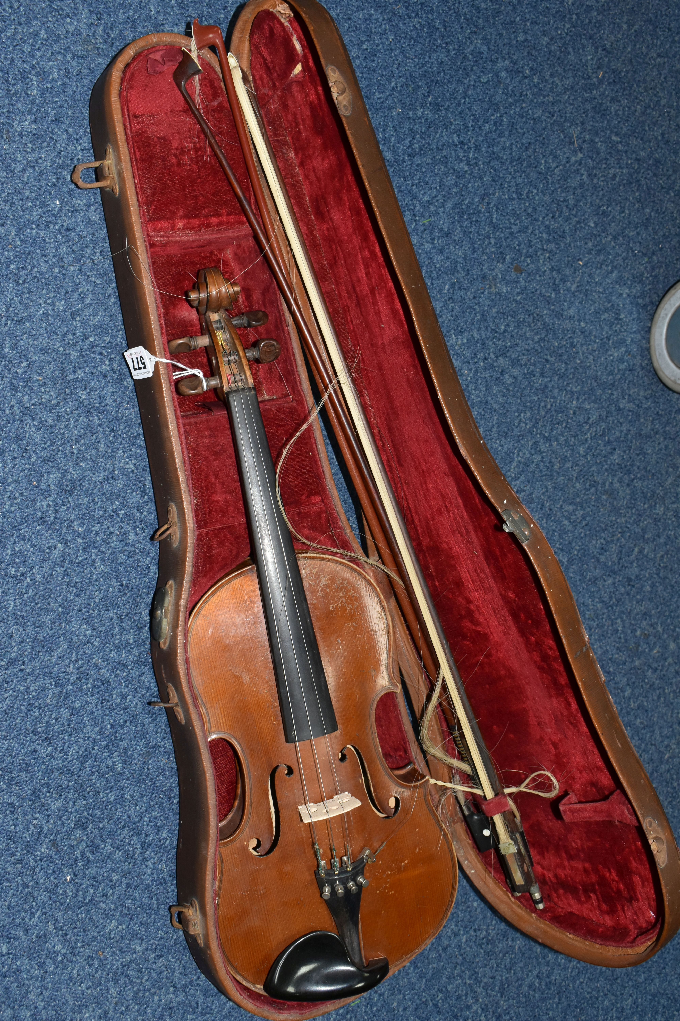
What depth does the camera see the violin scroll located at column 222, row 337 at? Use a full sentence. From the viewpoint of this photo, the violin scroll located at column 222, row 337 is 77.4 cm away.
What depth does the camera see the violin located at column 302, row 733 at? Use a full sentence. From the viewpoint of this photo, the violin located at column 302, row 733 is 77.0 cm away.
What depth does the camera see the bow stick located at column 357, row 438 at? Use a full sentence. From the viewpoint of this photo, the bow stick located at column 357, row 438 is 82.1 cm away.
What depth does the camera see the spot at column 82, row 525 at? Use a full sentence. From the viewpoint of this photo, the spot at column 82, row 525 is 87.6 cm away.
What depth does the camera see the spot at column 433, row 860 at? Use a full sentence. From the viewpoint of this photo, the spot at column 433, row 860 is 81.6 cm away.
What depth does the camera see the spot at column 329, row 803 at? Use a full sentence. From the viewpoint of this photo, the spot at column 329, row 803 is 77.4 cm away.
